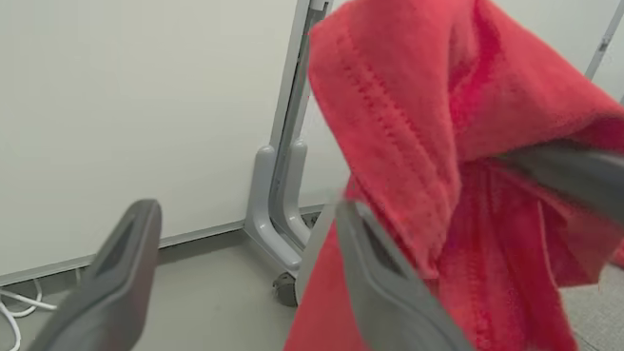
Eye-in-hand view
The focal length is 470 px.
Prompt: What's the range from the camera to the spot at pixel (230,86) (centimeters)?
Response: 75.1 cm

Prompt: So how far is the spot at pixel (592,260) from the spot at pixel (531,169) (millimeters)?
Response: 36 mm

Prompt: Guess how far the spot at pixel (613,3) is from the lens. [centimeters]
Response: 133.8 cm

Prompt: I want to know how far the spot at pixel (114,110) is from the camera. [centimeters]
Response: 64.3 cm

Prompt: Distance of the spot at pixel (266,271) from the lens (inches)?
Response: 36.3 in

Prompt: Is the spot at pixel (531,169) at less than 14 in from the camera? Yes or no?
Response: Yes

